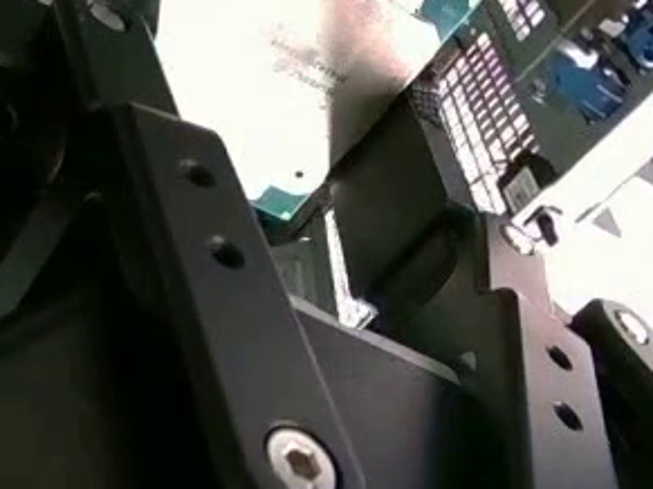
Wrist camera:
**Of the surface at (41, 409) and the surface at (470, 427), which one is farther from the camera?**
The surface at (470, 427)

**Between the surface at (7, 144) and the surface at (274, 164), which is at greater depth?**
The surface at (274, 164)

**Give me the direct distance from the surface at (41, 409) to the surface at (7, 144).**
Approximately 5.1 centimetres

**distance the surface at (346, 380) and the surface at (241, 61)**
Approximately 6.9 centimetres

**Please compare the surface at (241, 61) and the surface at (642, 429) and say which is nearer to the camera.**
The surface at (642, 429)

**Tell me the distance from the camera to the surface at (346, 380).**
Approximately 9.3 centimetres

